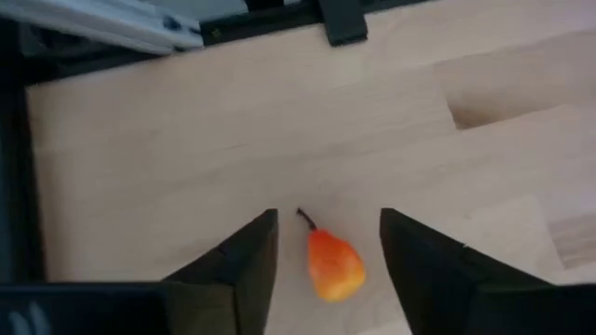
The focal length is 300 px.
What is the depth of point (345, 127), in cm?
18.8
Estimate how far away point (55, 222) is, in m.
0.17
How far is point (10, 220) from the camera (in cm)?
15.6
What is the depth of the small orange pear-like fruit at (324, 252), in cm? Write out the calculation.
True span ≈ 2.2 cm
Opposite edges: (308, 259), (347, 243)
Span in the image = sqrt((347 - 308)^2 + (259 - 243)^2) = 42 px
Depth = focal length * true span / span in the image = 300 * 2.2 / 42 = 15.7 cm
